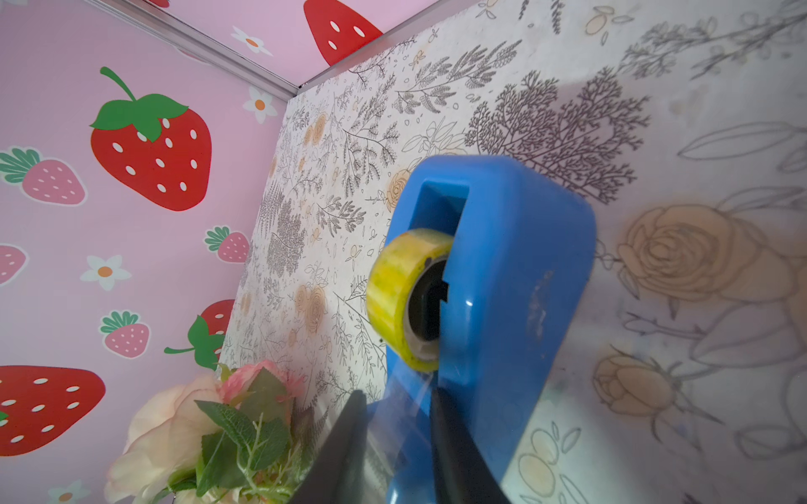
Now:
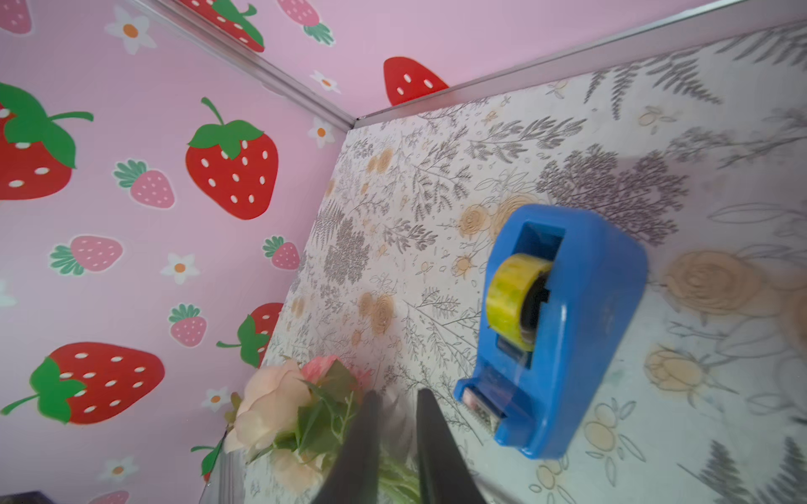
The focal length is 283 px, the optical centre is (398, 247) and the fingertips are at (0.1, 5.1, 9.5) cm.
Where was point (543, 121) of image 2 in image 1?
[473, 52]
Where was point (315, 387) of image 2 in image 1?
[227, 408]
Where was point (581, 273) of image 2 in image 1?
[490, 253]
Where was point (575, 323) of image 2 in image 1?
[488, 325]
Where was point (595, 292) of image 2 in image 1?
[514, 281]
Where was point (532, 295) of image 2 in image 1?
[426, 291]
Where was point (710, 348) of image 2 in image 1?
[682, 352]
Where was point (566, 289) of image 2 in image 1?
[471, 278]
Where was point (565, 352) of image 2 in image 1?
[479, 366]
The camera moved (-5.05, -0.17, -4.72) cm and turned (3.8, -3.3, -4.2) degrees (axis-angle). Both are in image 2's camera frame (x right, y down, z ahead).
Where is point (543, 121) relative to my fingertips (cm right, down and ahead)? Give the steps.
Same point in image 1: (473, 52)
Lens distortion: small
Without the rotation = (473, 52) rotated by (-3.8, 3.3, 4.2) degrees = (500, 82)
Parallax in x = 500 − 543 = -43 px
Pixels from centre = 500 − 398 = 102 px
Depth = (focal length × move right − pixels from centre × move ahead) ÷ parallax = (283 × (-5.05) − 102 × (-4.72)) ÷ (-43) = (-1429.15 − (-481.44)) ÷ (-43) = -947.71 ÷ (-43) = 22.0 cm
Right of the camera ≈ 11.2 cm
Down from the camera ≈ -9.2 cm
Offset = (right, down, depth) − fingertips = (11.2, -9.2, 22.0) − (0.1, 5.1, 9.5) = (11.1, -14.3, 12.5) cm
Between the fingers? no
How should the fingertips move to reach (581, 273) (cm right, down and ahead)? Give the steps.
Same point in image 1: (490, 253)
Lens distortion: small
Without the rotation = (490, 253) rotated by (-3.8, 3.3, 4.2) degrees = (507, 280)
Parallax in x = 507 − 581 = -74 px
Pixels from centre = 507 − 398 = 109 px
Depth = (focal length × move right − pixels from centre × move ahead) ÷ parallax = (283 × (-5.05) − 109 × (-4.72)) ÷ (-74) = (-1429.15 − (-514.48)) ÷ (-74) = -914.67 ÷ (-74) = 12.4 cm
Right of the camera = (x − centre x) × depth ÷ focal length = (581 − 398) × 12.4 ÷ 283 = 8.0 cm
Down from the camera = (y − centre y) × depth ÷ focal length = (273 − 247) × 12.4 ÷ 283 = 1.1 cm
Offset = (right, down, depth) − fingertips = (8.0, 1.1, 12.4) − (0.1, 5.1, 9.5) = (7.9, -4.0, 2.9) cm
Between the fingers? no
